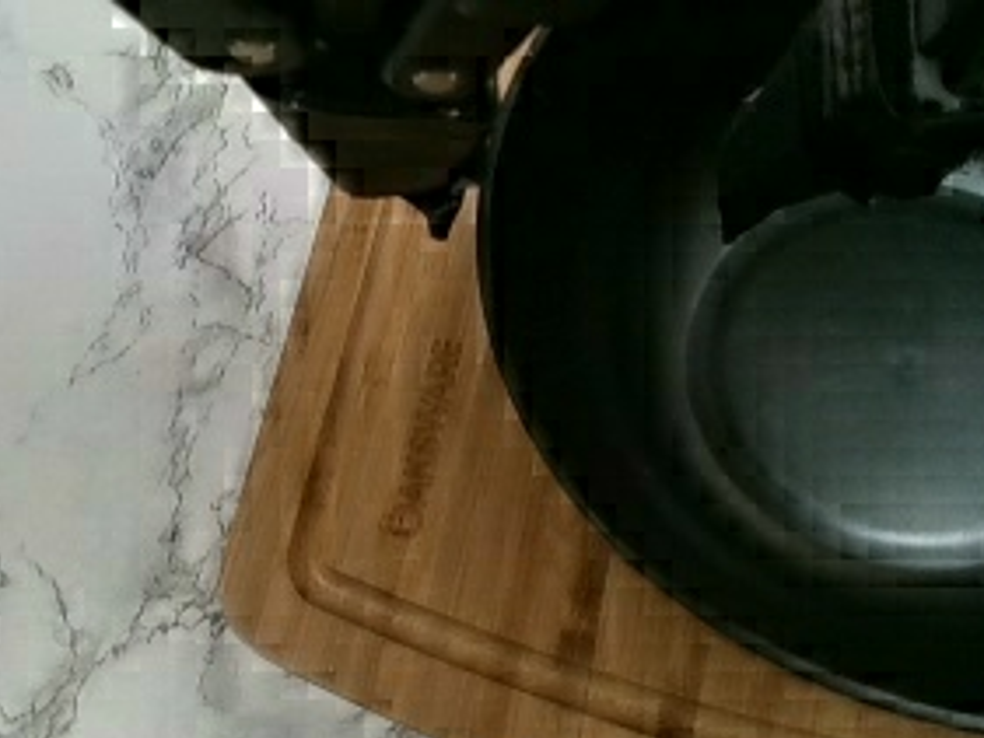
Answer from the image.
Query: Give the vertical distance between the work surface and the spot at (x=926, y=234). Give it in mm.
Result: around 18 millimetres
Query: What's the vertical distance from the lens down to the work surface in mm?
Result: around 249 millimetres
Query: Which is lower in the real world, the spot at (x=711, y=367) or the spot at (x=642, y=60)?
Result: the spot at (x=711, y=367)
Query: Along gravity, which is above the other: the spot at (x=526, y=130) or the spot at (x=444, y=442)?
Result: the spot at (x=526, y=130)
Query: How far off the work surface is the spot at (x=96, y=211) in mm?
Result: around 0 millimetres
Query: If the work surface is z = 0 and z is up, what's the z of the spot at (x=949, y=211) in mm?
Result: around 18 millimetres
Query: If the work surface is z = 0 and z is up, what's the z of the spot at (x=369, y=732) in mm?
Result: around 0 millimetres
